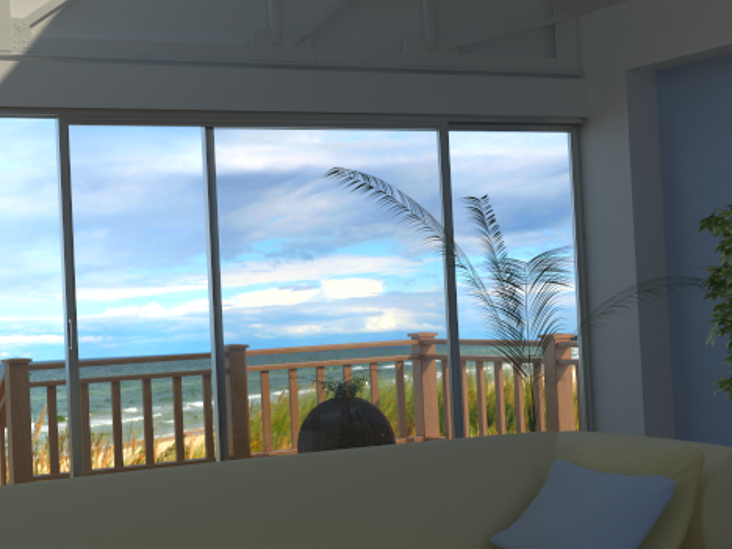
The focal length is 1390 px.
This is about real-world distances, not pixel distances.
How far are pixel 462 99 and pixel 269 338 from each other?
1609 millimetres

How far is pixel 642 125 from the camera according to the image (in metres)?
7.29

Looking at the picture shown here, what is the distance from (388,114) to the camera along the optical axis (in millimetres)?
6931

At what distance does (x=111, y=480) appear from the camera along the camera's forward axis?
376cm

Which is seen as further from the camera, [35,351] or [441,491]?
[35,351]

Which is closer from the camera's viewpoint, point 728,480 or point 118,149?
point 728,480

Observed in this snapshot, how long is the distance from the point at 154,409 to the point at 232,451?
1.45 feet

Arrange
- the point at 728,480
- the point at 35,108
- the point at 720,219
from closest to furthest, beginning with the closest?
the point at 728,480 → the point at 720,219 → the point at 35,108

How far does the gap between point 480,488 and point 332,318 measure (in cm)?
266

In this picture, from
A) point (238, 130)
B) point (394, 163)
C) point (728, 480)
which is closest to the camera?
point (728, 480)

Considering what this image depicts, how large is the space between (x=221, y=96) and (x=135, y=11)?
1.82 feet

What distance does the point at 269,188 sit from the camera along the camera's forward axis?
21.7 ft

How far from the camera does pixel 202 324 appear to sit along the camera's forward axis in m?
6.43

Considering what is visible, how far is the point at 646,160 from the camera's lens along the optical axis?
23.9ft

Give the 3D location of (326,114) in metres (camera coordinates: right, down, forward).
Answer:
(-0.20, -0.78, 6.75)

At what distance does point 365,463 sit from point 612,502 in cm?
73

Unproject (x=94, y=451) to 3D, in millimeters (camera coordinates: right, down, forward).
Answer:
(-1214, 790, 6148)

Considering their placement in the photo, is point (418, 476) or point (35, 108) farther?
point (35, 108)

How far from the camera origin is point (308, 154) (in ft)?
22.1

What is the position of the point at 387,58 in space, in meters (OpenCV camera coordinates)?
(0.10, -1.08, 6.95)

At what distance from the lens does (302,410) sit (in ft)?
21.9

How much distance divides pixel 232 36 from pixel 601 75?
205cm

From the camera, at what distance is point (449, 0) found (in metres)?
7.20
